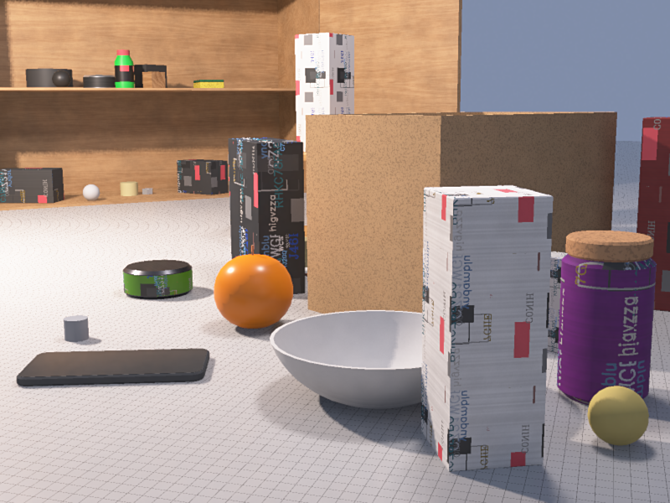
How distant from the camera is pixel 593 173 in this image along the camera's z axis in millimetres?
955

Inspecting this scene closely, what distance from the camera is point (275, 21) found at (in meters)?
2.419

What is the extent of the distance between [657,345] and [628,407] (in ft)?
0.913

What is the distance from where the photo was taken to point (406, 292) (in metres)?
0.841

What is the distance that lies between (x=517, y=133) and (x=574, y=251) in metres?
0.243

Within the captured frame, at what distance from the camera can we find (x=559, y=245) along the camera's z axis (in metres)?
0.929

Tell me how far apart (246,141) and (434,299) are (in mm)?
546

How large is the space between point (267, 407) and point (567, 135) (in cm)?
47.0

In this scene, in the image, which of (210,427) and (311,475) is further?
(210,427)

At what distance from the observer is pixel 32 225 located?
1.672 meters

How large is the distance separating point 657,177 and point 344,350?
0.427 metres

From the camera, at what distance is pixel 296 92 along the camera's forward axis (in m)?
1.423

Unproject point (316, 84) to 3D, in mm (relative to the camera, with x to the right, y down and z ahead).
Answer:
(-30, -277, 1398)

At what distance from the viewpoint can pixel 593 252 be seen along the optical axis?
2.071 feet

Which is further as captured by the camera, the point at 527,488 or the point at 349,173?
the point at 349,173

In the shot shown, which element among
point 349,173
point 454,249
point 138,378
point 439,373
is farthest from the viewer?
point 349,173

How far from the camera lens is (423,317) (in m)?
0.586

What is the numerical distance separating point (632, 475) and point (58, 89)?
1695 mm

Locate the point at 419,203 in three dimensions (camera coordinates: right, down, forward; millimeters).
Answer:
(81, -46, 813)

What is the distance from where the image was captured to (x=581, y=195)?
0.946 m

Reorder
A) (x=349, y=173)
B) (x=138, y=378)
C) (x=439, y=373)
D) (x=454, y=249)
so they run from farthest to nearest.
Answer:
(x=349, y=173), (x=138, y=378), (x=439, y=373), (x=454, y=249)

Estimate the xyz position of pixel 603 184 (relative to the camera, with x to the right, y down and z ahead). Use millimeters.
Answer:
(309, -78, 972)

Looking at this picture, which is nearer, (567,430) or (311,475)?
(311,475)
